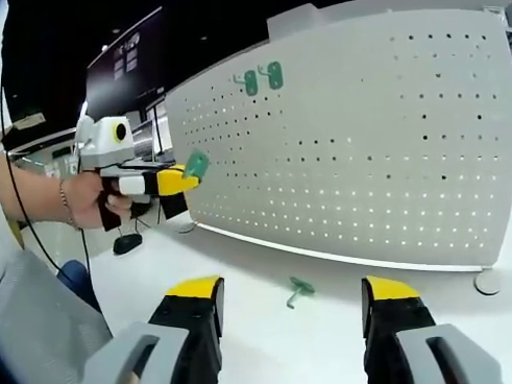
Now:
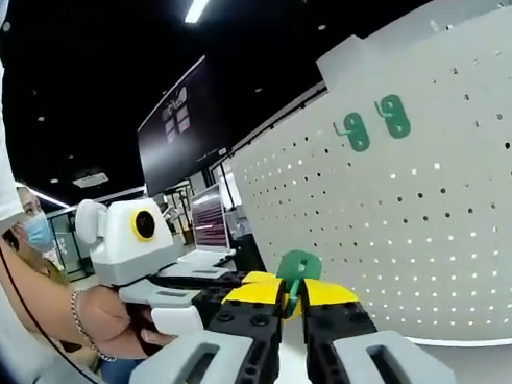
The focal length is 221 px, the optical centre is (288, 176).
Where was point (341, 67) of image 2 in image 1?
[290, 30]
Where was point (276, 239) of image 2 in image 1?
hidden
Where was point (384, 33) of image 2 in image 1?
[340, 7]
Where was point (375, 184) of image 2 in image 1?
[257, 118]
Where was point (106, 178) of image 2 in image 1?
[44, 119]
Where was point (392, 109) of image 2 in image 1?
[274, 71]
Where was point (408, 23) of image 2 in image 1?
[368, 5]
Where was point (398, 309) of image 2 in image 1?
[272, 217]
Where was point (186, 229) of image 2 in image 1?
hidden
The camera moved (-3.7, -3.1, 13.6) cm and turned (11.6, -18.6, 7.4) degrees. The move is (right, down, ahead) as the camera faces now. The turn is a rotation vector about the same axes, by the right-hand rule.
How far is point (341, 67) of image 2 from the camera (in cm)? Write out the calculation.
In image 1: (290, 30)
Lens distortion: too large to triangulate
Depth by eye ≈ 268.0 cm
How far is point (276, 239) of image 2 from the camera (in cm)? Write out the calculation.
In image 1: hidden, so can't triangulate
Depth by eye ≈ 41.0 cm
